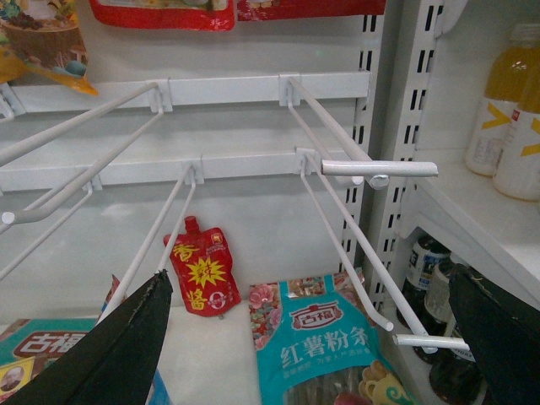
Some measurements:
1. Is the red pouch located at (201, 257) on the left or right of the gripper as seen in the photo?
Aligning the TCP with the red pouch located at (201, 257) requires a shift to the left.
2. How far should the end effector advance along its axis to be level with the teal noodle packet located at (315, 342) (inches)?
Only counting the approach direction, the teal noodle packet located at (315, 342) is forward of the fingertip plane by 9.2 in.
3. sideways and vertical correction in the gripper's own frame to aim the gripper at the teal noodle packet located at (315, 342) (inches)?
To line the gripper up with the teal noodle packet located at (315, 342) in its own frame, it should move 1.8 in right and 12.6 in down.
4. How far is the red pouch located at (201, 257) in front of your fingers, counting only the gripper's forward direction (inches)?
Measured along the approach axis, the fingertips are short of the red pouch located at (201, 257) by 13.5 in.
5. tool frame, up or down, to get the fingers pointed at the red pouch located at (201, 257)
For pointing at the red pouch located at (201, 257), the required vertical shift in gripper coordinates is down.
